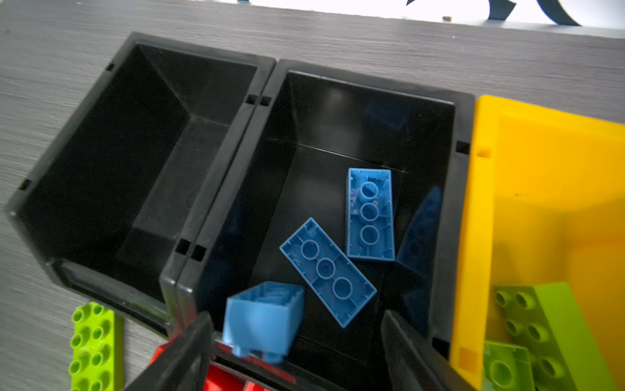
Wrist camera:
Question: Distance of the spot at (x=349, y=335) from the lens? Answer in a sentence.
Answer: The z-distance from the camera to the spot at (x=349, y=335) is 15.4 cm.

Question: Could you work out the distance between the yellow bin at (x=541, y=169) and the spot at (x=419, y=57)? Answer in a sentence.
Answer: From the yellow bin at (x=541, y=169) to the spot at (x=419, y=57) it is 16.8 cm.

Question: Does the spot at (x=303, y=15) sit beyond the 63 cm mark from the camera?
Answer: no

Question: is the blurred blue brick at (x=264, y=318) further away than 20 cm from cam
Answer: no

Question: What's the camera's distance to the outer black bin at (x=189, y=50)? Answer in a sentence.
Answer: Relative to the camera, the outer black bin at (x=189, y=50) sits at a depth of 16.0 cm.

